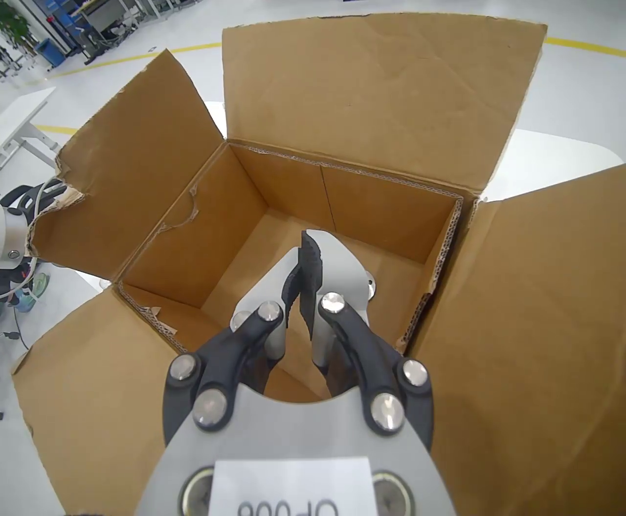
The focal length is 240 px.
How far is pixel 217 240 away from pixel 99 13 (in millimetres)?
5611

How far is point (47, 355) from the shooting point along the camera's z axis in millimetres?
205

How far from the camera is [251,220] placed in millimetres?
424

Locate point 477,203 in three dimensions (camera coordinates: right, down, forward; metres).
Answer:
(0.143, -0.041, 0.187)

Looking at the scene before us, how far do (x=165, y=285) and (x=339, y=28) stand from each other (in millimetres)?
342

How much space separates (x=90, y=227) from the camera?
213 mm

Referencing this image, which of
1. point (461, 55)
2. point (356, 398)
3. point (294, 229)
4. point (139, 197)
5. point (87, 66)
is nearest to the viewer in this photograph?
point (356, 398)

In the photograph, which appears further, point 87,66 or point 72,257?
point 87,66

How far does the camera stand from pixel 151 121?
23.3 centimetres

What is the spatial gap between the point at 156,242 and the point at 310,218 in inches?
8.73

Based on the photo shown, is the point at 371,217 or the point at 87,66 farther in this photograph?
the point at 87,66

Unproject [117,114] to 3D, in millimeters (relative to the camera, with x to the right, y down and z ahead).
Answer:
(-171, -128, 206)

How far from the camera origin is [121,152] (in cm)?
21.9

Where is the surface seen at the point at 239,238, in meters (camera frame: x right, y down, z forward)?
(-0.114, -0.025, 0.412)

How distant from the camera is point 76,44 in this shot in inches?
140.68

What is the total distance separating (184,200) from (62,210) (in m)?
0.12

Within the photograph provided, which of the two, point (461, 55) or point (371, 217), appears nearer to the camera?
point (461, 55)

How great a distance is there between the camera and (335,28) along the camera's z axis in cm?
19.0

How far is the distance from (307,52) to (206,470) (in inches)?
11.16

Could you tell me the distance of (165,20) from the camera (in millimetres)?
3289

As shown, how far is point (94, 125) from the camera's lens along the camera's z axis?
0.636 ft

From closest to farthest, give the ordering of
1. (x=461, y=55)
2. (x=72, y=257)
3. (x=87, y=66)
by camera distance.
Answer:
(x=461, y=55) → (x=72, y=257) → (x=87, y=66)

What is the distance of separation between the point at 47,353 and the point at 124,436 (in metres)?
0.13
